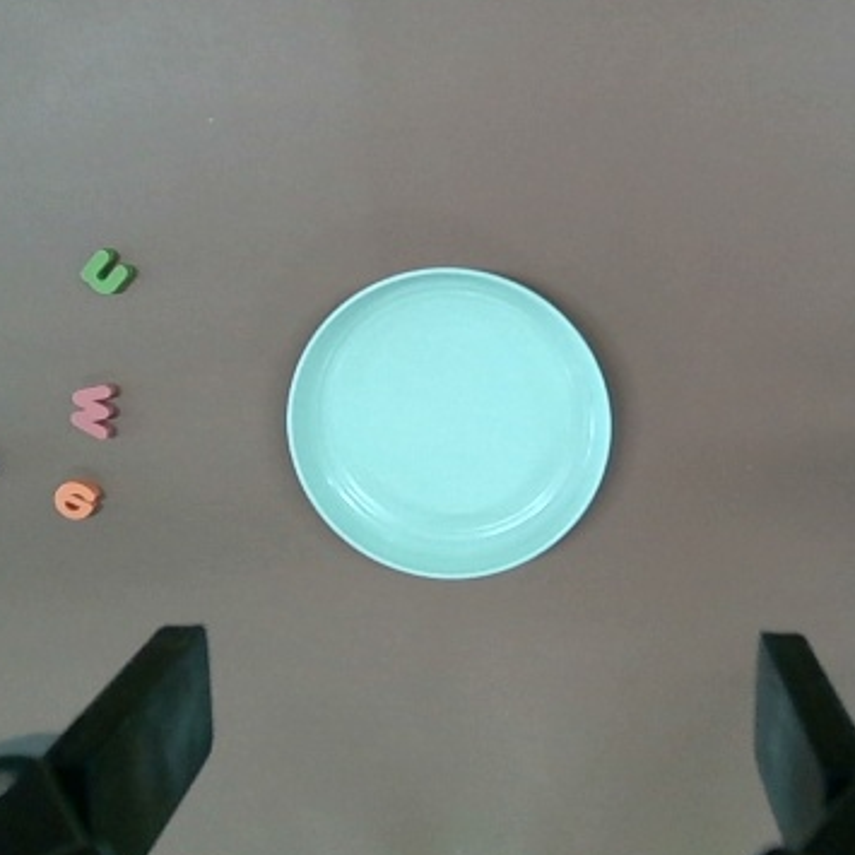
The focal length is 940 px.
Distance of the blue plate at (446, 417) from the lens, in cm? Around 59.3 cm.
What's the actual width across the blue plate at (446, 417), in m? Around 0.199 m, I'd say.
